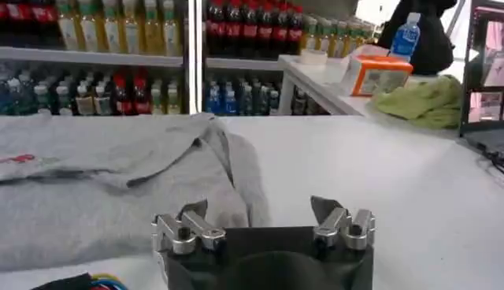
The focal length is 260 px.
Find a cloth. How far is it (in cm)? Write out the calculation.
Location: (426, 102)
Edge pixels: (416, 83), (419, 126)
Apparent span = sqrt((419 - 416)^2 + (126 - 83)^2) = 43 px
Physical span ≈ 9.5 cm
Distance = focal length * physical span / apparent span = 260 * 9.5 / 43 = 57.4 cm
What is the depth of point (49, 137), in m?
0.343
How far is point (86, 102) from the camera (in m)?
1.075
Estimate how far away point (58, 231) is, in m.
0.224
